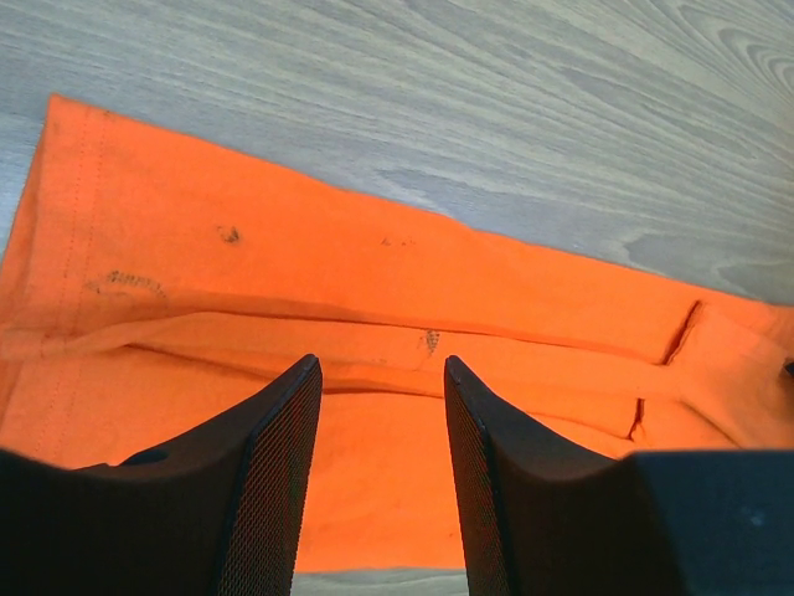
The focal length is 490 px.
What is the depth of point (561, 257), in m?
0.31
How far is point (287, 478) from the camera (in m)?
0.10
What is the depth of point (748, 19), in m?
0.37
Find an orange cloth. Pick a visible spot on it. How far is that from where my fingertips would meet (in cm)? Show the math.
Where the fingertips would meet: at (379, 365), depth ≈ 14.9 cm
Orange cloth: at (178, 266), depth ≈ 22.1 cm
Ahead = object depth - fingertip depth = 22.1 - 14.9 = 7.2 cm
Right of the fingertips ≈ -9.5 cm
Down from the fingertips ≈ -3.6 cm
Distance = sqrt(ahead^2 + right^2 + down^2) = sqrt(7.2^2 + (-9.5)^2 + (-3.6)^2) = 12.5 cm
